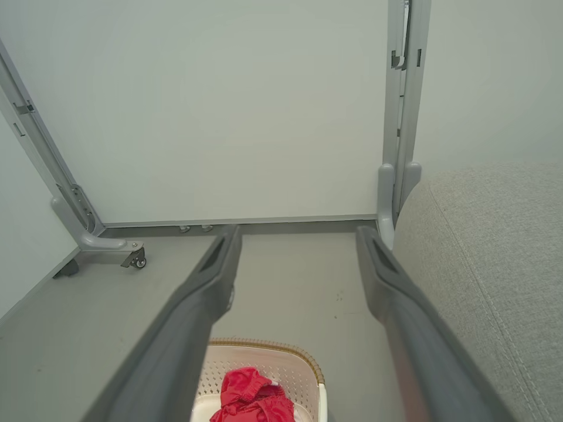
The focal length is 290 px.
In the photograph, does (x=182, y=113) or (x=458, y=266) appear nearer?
(x=458, y=266)

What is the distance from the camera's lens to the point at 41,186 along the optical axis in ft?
2.601

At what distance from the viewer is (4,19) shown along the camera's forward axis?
2.215ft

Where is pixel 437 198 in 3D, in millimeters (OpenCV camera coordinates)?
(236, -18, 427)

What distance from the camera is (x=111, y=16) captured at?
648 millimetres

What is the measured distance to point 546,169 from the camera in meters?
0.397

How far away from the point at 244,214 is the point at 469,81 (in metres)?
0.676

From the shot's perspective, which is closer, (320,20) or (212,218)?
(320,20)

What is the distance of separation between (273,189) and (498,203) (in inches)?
22.57

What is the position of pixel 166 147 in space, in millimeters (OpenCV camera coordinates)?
(-327, -179, 820)

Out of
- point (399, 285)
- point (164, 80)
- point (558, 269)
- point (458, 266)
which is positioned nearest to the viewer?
point (399, 285)

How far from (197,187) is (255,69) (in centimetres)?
38.8

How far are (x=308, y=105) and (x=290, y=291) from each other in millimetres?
468

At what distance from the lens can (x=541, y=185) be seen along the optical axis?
1.194 feet

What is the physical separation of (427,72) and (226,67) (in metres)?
0.458

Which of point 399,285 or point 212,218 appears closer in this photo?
point 399,285

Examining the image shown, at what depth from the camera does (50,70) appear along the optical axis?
73.8cm

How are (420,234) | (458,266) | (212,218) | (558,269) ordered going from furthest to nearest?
1. (212,218)
2. (420,234)
3. (458,266)
4. (558,269)

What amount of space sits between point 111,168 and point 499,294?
3.207 feet

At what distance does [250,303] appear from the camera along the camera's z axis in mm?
729

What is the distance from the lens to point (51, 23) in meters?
0.670

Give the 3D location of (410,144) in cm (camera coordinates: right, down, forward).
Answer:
(32.6, -16.8, 71.5)

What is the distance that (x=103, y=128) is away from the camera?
812 mm
